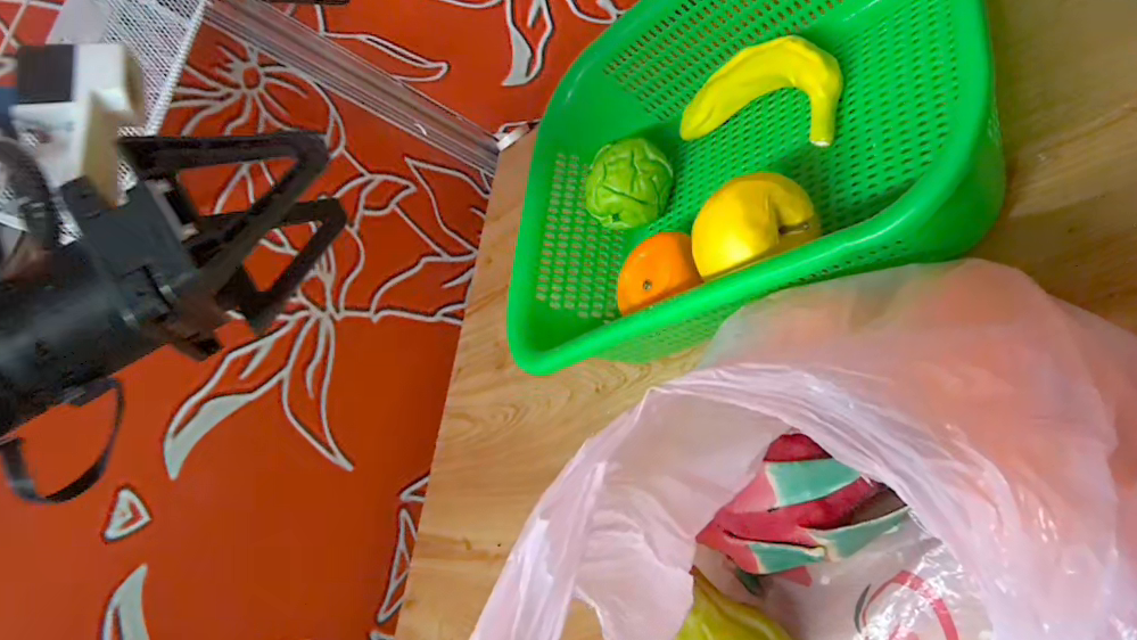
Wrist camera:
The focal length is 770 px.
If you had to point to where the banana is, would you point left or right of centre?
right
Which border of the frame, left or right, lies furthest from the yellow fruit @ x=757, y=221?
left
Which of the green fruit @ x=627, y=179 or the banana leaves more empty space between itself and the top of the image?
the green fruit
